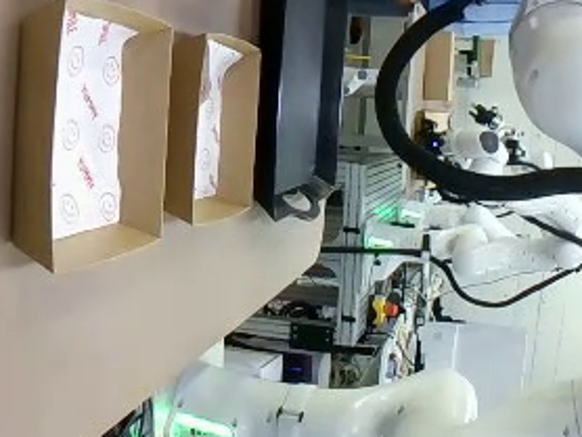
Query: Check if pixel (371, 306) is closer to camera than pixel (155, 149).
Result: No.
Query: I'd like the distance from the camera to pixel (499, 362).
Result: Approx. 236.9 centimeters.
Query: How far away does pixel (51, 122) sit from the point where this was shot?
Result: Approx. 36.7 centimeters.
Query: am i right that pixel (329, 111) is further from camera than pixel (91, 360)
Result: Yes.
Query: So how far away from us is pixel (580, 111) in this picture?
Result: Approx. 57.2 centimeters.
